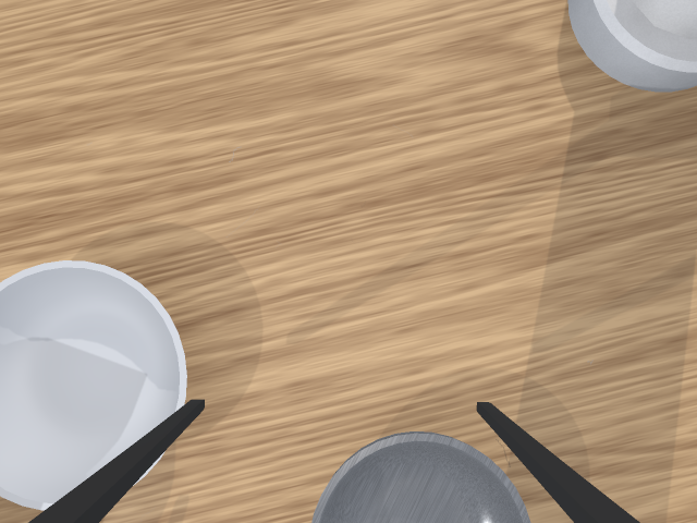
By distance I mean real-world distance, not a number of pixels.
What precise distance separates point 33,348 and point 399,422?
0.565 feet

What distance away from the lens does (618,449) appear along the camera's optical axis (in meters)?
0.17

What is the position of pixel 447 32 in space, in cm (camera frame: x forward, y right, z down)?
(18.9, 4.9, -11.4)

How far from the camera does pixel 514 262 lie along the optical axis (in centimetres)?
18.1

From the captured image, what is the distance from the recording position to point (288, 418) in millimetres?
176

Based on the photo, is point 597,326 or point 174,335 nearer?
point 174,335

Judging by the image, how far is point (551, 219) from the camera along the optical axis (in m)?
0.18

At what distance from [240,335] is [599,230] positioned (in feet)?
0.59

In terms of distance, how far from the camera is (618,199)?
0.18 m

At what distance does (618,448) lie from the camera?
0.17 m

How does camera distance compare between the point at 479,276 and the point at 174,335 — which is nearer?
the point at 174,335

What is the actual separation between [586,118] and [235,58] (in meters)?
0.18

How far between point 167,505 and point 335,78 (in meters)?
0.22

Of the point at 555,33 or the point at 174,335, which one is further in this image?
the point at 555,33

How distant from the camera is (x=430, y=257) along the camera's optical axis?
0.18 metres

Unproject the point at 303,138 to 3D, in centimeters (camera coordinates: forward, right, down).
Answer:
(18.6, -2.2, -6.0)

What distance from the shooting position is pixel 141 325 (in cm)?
17.5
